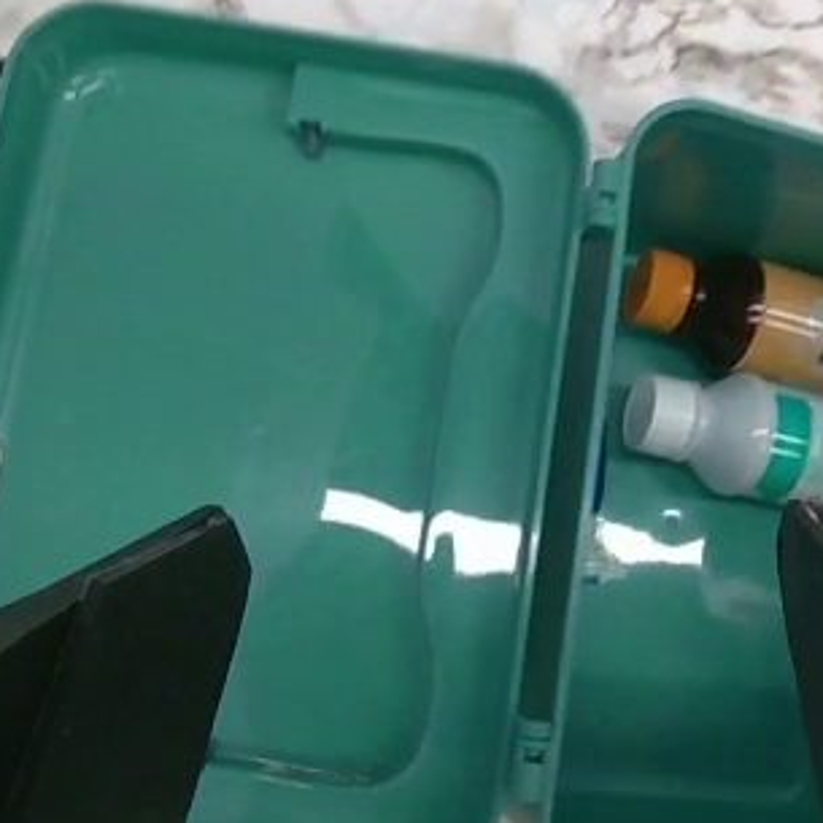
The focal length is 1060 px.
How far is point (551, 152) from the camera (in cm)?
29.7
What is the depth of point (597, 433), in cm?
27.2
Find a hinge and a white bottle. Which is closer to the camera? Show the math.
Hinge: pixel (535, 732), depth ≈ 25.0 cm
White bottle: pixel (762, 441), depth ≈ 37.3 cm
Depths: 25.0 < 37.3
Closer: hinge
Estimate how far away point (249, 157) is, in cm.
30.1
